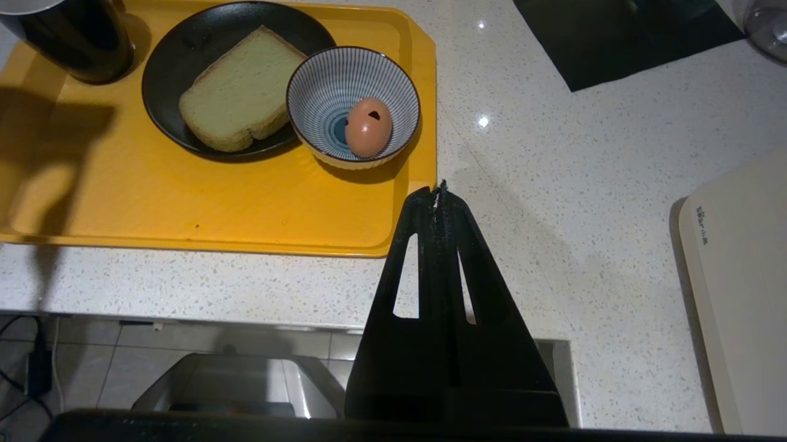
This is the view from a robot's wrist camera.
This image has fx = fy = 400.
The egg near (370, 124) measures 1.6 in across.
